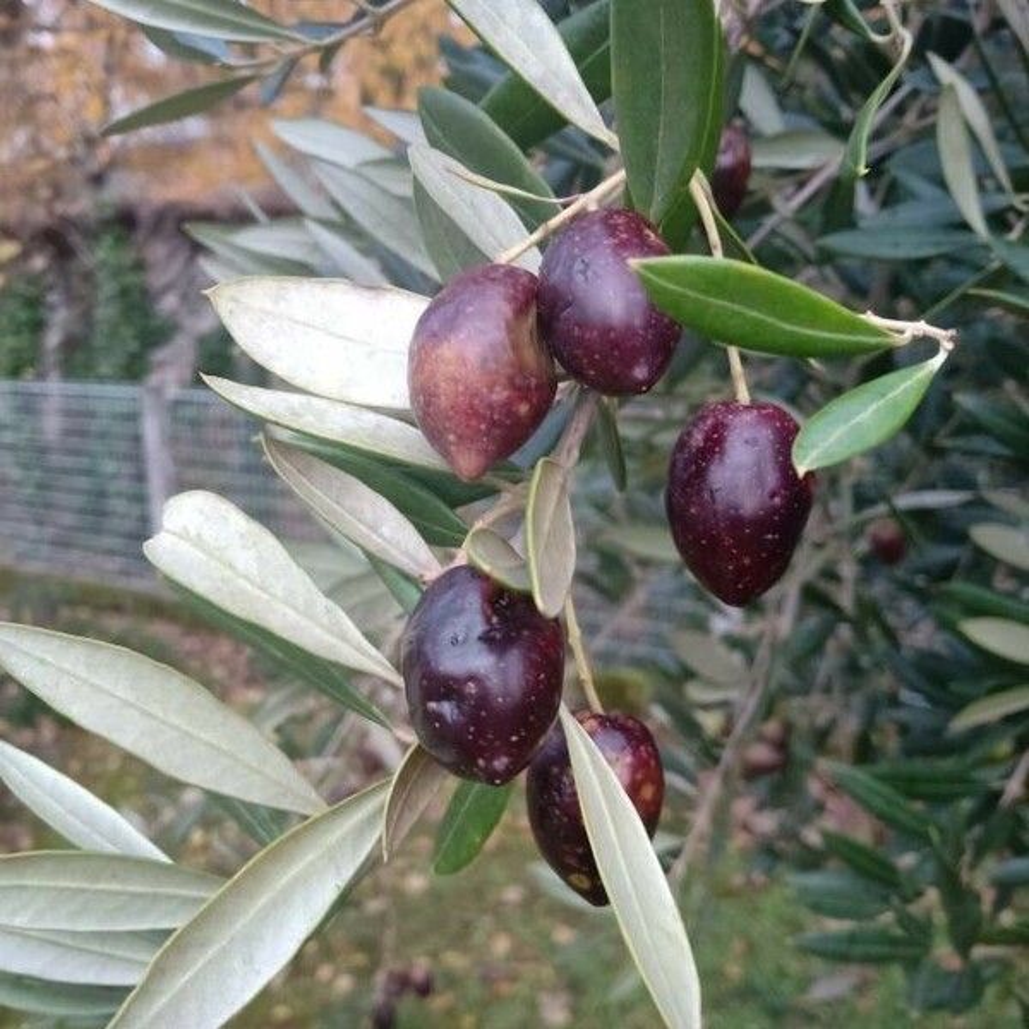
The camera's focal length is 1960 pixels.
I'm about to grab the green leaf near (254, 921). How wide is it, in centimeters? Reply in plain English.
Close to 1.1 centimetres.
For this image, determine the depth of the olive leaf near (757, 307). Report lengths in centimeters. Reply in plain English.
Estimated at 20.2 centimetres.
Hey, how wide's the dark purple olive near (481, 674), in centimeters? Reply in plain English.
Roughly 1.8 centimetres.
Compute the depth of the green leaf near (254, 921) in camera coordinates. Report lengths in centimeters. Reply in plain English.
Looks like 22.8 centimetres.
